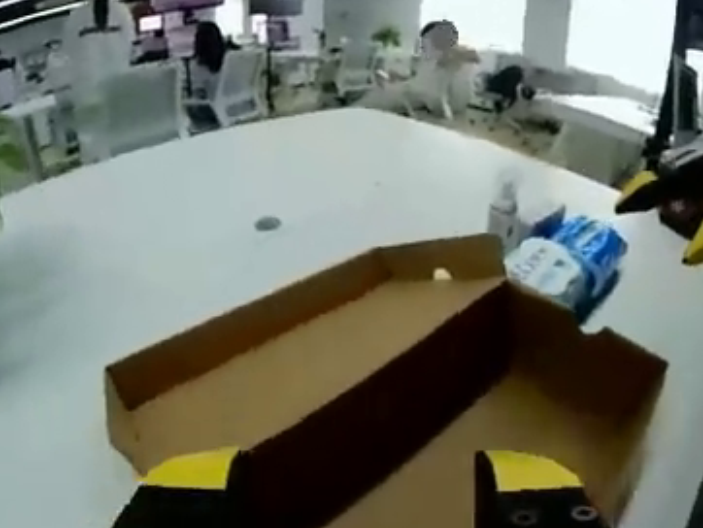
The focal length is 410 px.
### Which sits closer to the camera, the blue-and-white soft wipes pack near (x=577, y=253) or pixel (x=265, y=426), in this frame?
pixel (x=265, y=426)

